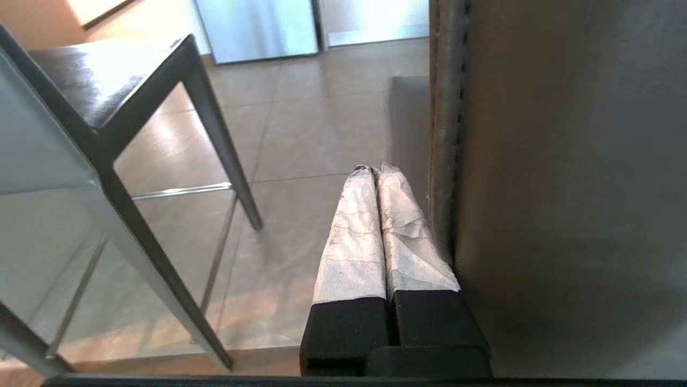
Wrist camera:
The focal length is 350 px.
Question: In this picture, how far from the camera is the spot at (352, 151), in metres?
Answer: ~1.394 metres

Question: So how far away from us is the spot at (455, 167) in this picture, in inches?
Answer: ~3.6 inches

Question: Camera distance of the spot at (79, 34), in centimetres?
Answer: ~278.2 centimetres

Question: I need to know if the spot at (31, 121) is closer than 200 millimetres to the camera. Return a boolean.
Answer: false

